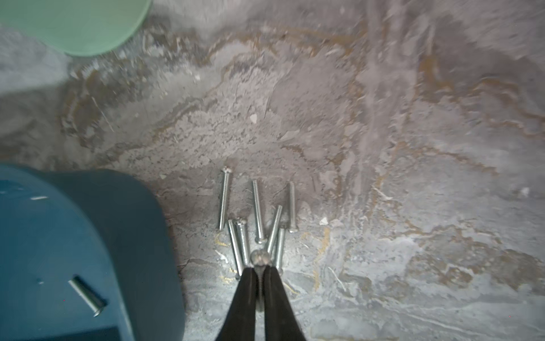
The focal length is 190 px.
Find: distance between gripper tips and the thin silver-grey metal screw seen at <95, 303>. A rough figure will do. roughly 6 in
